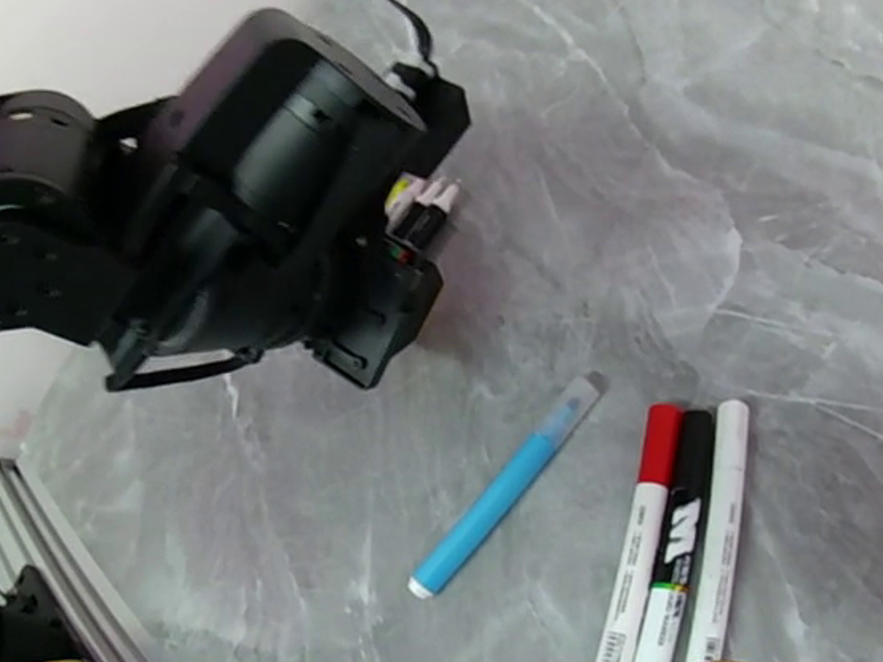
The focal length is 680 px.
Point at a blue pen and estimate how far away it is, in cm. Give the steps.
Pixel: (582, 394)
Edge pixels: (417, 594), (593, 383)
Apparent size = √((593 - 417)² + (594 - 383)²) = 275 px
Real size ≈ 13.4 cm
Distance = focal length · real size / apparent size = 680 · 13.4 / 275 = 33.1 cm
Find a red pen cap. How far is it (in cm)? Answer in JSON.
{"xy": [661, 418], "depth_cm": 28.9}
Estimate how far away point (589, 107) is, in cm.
41.3
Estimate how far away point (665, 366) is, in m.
0.314
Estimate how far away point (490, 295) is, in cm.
38.9
